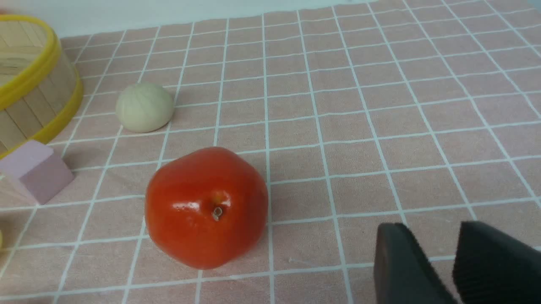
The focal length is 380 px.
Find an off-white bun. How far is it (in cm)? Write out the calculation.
Pixel: (144, 107)
Endpoints: (145, 82), (145, 132)
Apparent span = 132 − 82 = 50 px
Real span ≈ 4.8 cm
Depth = focal length × real span ÷ apparent span = 380 × 4.8 ÷ 50 = 36.5 cm
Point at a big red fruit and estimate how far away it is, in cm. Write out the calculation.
Pixel: (206, 207)
Endpoints: (150, 235), (264, 182)
Apparent span = √((264 − 150)² + (235 − 182)²) = 126 px
Real span ≈ 7.8 cm
Depth = focal length × real span ÷ apparent span = 380 × 7.8 ÷ 126 = 23.5 cm
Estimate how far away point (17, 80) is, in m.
0.34
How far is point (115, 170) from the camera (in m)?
0.34
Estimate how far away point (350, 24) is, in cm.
50.3
